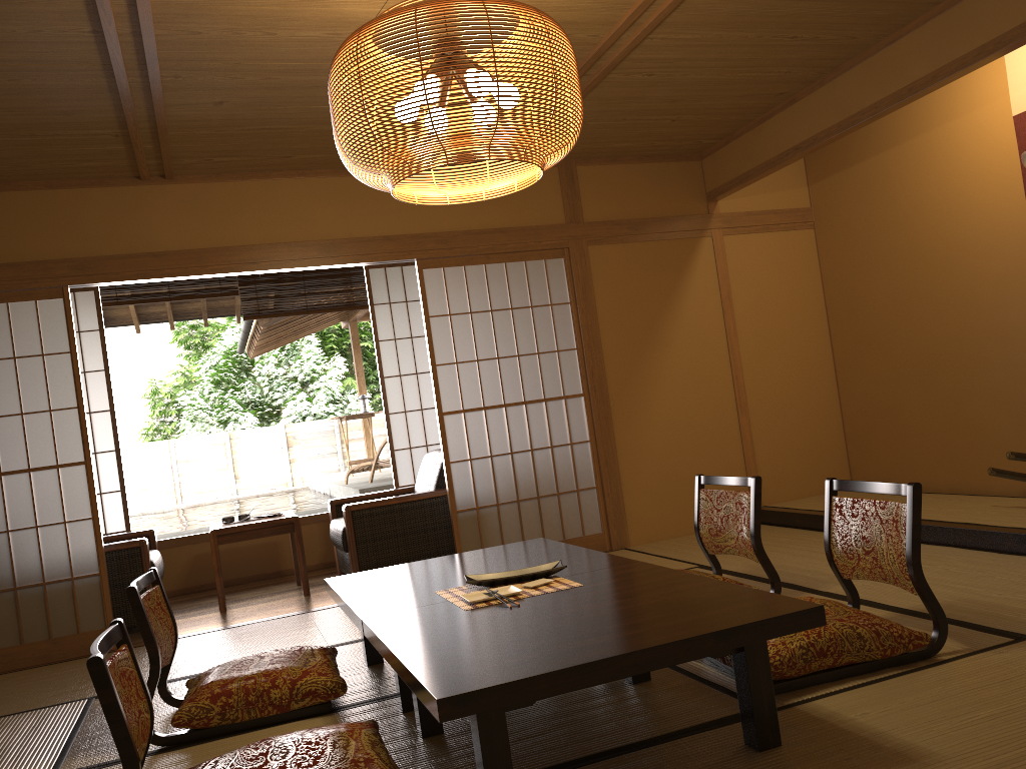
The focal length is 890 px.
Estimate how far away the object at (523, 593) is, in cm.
297.6
